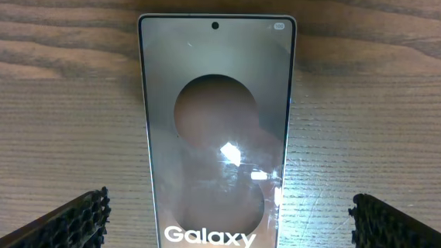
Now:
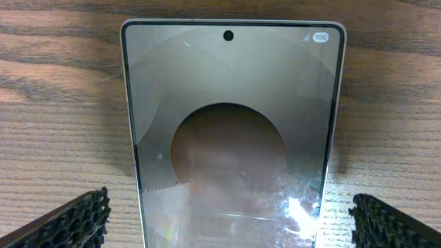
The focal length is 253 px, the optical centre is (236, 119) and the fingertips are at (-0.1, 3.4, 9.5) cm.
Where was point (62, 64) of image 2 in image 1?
[90, 49]
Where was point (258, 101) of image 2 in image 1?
[236, 73]
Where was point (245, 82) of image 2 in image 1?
[227, 59]
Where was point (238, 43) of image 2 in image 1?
[222, 31]
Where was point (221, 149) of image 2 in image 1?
[212, 110]
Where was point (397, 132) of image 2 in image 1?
[341, 97]
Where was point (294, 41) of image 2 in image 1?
[261, 29]
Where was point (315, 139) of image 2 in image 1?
[278, 101]
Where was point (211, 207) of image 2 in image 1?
[205, 157]
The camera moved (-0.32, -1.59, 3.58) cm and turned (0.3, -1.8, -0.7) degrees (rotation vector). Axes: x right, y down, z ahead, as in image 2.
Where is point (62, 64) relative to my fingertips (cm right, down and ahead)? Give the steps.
In image 1: (90, 49)
Lens distortion: small
Corrected for the turn = (90, 49) rotated by (-0.3, 1.8, 0.7) degrees = (101, 50)
Shift in x = 101 − 62 = 39 px
Pixels from centre = 101 − 236 = -135 px
Depth = (focal length × move right − pixels from centre × move ahead) ÷ shift = (253 × (-0.32) − (-135) × 3.58) ÷ 39 = (-80.96 − (-483.3)) ÷ 39 = 402.34 ÷ 39 = 10.3 cm
Right of the camera = (x − centre x) × depth ÷ focal length = (62 − 236) × 10.3 ÷ 253 = -7.1 cm
Down from the camera = (y − centre y) × depth ÷ focal length = (64 − 119) × 10.3 ÷ 253 = -2.2 cm
From the fingertips = (right, down, depth) − fingertips = (-7.1, -2.2, 10.3) − (-0.1, 3.4, 9.5) = (-7.0, -5.6, 0.8) cm
If I closed now, would that point be between the fingertips? no
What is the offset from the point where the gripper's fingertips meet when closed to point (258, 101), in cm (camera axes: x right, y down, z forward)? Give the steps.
In image 1: (236, 73)
Lens distortion: small
Corrected for the turn = (236, 73) rotated by (-0.3, 1.8, 0.7) degrees = (245, 74)
Shift in y = 74 − 101 = -27 px
Pixels from centre = 74 − 119 = -45 px
Depth = (focal length × move down − pixels from centre × move ahead) ÷ shift = (253 × (-1.59) − (-45) × 3.58) ÷ (-27) = (-402.27 − (-161.1)) ÷ (-27) = -241.17 ÷ (-27) = 8.9 cm
Right of the camera = (x − centre x) × depth ÷ focal length = (258 − 236) × 8.9 ÷ 253 = 0.8 cm
Down from the camera = (y − centre y) × depth ÷ focal length = (101 − 119) × 8.9 ÷ 253 = -0.6 cm
From the fingertips = (right, down, depth) − fingertips = (0.8, -0.6, 8.9) − (-0.1, 3.4, 9.5) = (0.9, -4.0, -0.6) cm
If I closed now, would that point be between the fingertips? no
